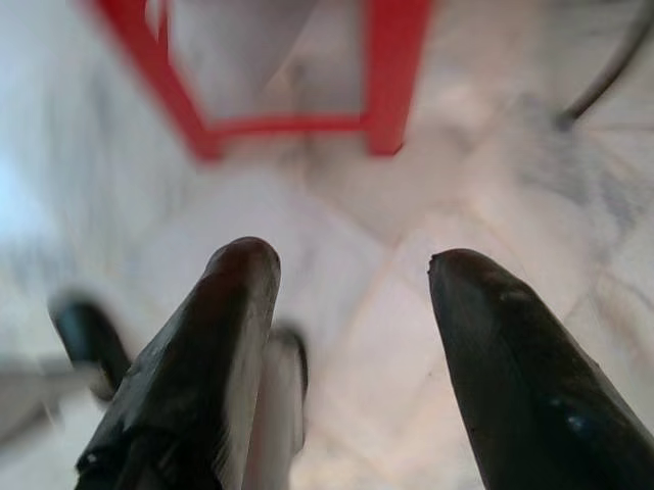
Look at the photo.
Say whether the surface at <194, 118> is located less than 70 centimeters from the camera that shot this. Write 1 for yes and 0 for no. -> 1
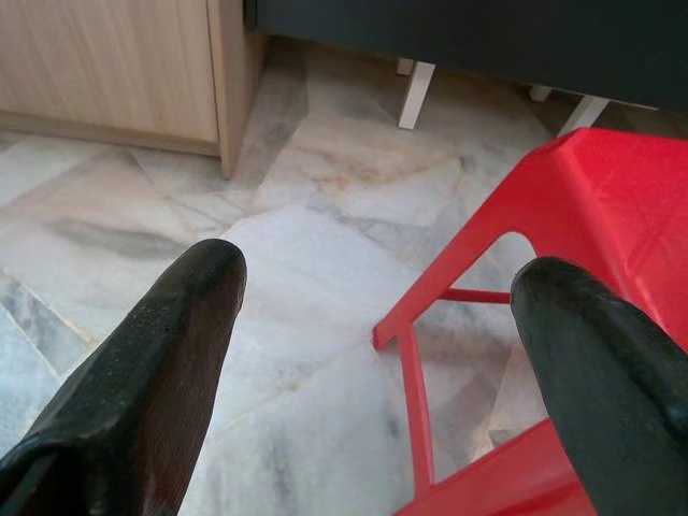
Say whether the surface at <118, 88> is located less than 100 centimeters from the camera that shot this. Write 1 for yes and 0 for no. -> 1
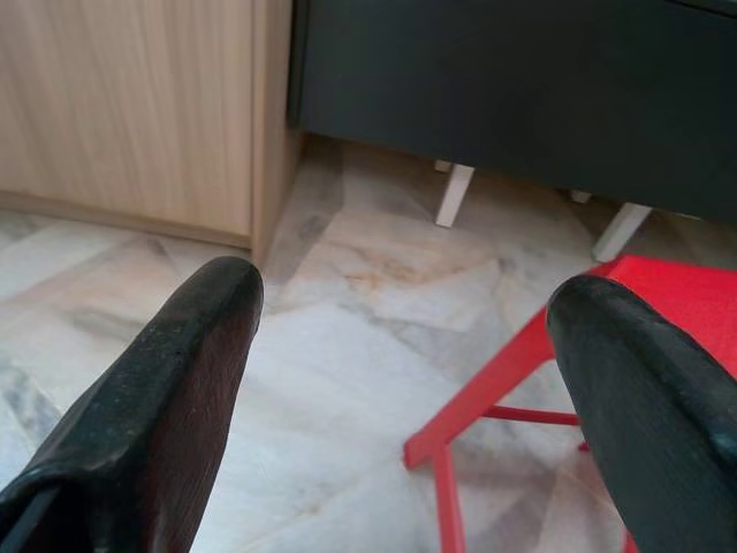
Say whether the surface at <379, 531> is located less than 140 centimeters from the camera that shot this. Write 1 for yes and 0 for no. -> 1
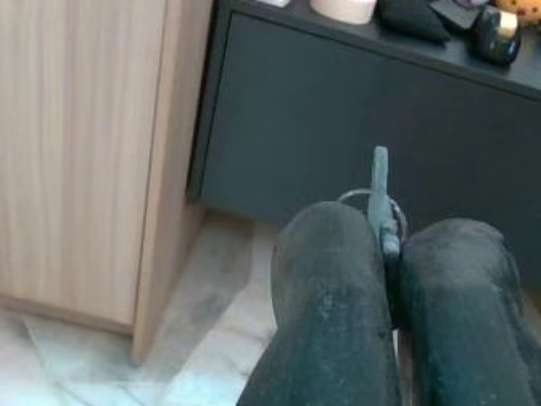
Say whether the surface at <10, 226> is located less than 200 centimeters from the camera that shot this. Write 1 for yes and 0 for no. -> 1
